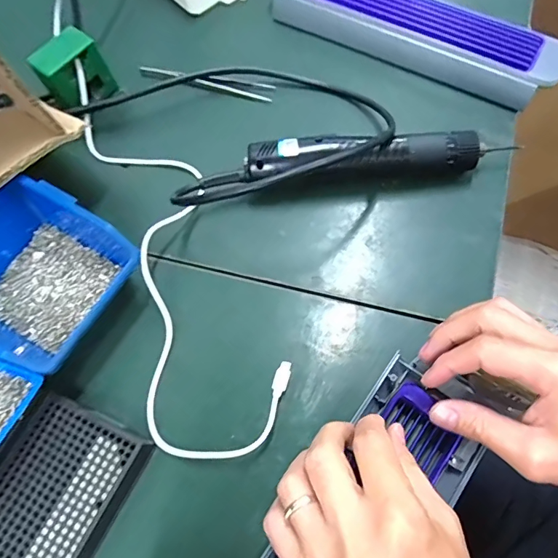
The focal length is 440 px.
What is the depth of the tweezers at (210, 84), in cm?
42.4
